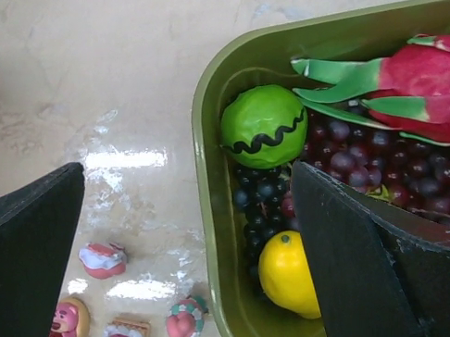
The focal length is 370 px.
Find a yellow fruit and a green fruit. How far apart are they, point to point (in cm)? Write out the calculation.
Yellow fruit: at (285, 277), depth ≈ 30.2 cm
Green fruit: at (265, 122), depth ≈ 31.5 cm
Offset across the image ≈ 13.0 cm
Depth offset = 31.5 - 30.2 = 1.3 cm
Straight-line distance = √(offset across the image² + depth offset²) = √(13.0² + 1.3²) = 13.1 cm
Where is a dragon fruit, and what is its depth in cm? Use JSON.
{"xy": [418, 90], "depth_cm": 28.4}
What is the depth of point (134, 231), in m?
0.461
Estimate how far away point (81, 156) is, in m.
0.496
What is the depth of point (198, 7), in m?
0.496
